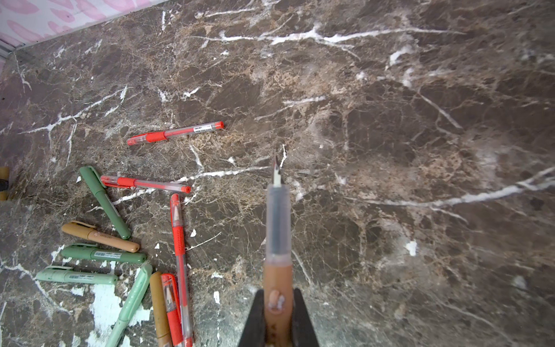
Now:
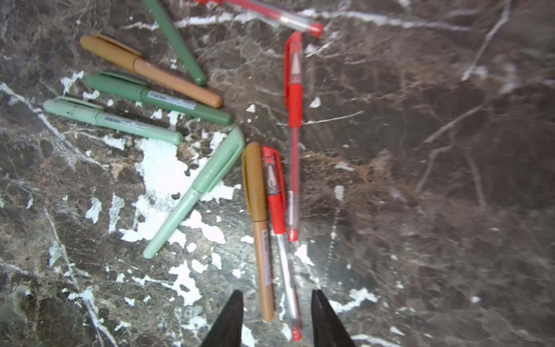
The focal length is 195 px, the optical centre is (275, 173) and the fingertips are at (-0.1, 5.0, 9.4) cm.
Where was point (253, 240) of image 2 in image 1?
out of view
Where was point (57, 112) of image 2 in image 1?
[43, 279]
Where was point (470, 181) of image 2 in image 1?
[297, 267]
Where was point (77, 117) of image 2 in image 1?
[54, 279]
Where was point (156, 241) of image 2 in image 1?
out of view
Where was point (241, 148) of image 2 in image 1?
[146, 280]
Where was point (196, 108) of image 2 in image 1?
[121, 257]
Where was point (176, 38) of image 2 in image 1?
[112, 212]
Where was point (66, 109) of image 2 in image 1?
[48, 275]
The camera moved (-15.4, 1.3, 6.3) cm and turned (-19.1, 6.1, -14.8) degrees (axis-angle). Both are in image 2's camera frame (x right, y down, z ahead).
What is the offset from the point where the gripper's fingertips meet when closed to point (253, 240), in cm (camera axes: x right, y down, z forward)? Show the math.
In image 1: out of view, so can't triangulate
Depth by eye ≈ 16.0 cm
Right of the camera ≈ -1.8 cm
Down from the camera ≈ 5.1 cm
Offset = (right, down, depth) − fingertips = (-1.8, 5.1, 16.0) − (-0.1, 5.0, 9.4) = (-1.7, 0.1, 6.6) cm
Would closing now pinch that exact spot? no
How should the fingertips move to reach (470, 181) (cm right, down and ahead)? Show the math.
In image 1: (297, 267)
Lens distortion: small
With the camera's turn undone = (297, 267) rotated by (19.1, -6.1, 14.8) degrees = (261, 196)
Disparity in x = 261 − 470 = -209 px
Pixels from centre = 261 − 275 = -14 px
Depth = (focal length × move right − pixels from centre × move ahead) / disparity = (195 × (-15.4) − (-14) × 6.3) / (-209) = (-3003 − (-88.2)) / (-209) = -2914.8 / (-209) = 13.9 cm
Right of the camera = (x − centre x) × depth / focal length = (470 − 275) × 13.9 / 195 = 13.9 cm
Down from the camera = (y − centre y) × depth / focal length = (181 − 173) × 13.9 / 195 = 0.6 cm
Offset = (right, down, depth) − fingertips = (13.9, 0.6, 13.9) − (-0.1, 5.0, 9.4) = (14.0, -4.4, 4.5) cm
Would closing now pinch that exact spot? no
